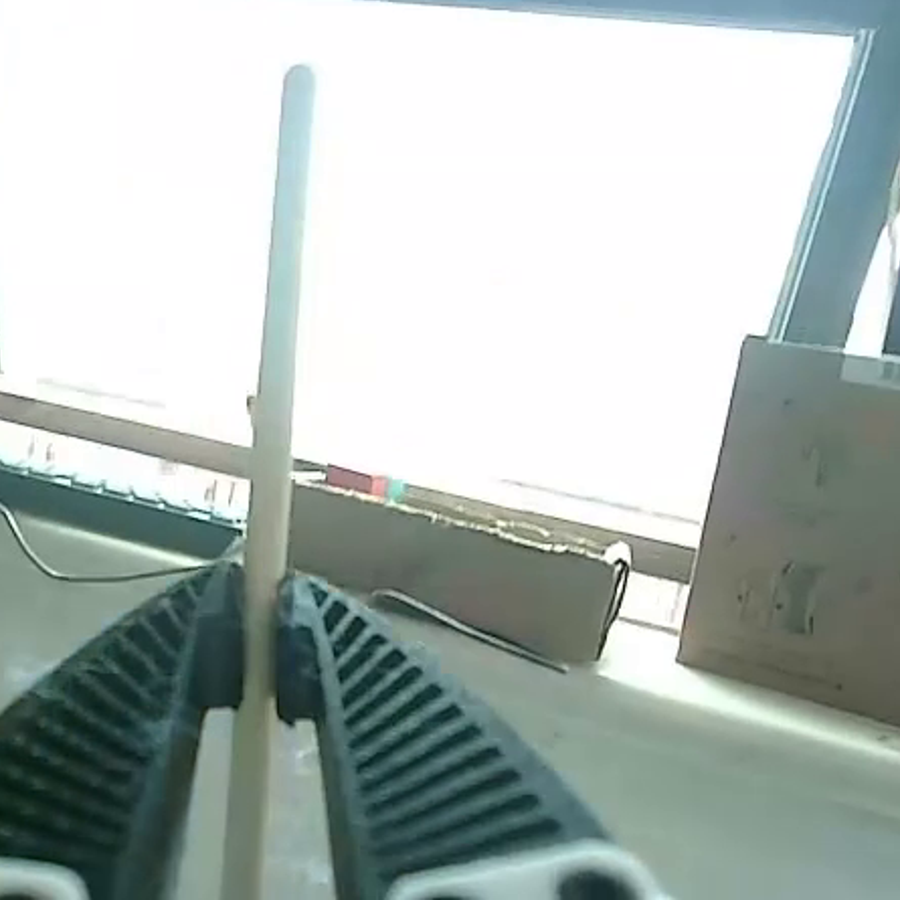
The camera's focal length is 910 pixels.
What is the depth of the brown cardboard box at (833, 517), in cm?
47.5
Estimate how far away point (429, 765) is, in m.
0.090
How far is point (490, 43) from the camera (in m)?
0.757
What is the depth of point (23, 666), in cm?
54.0
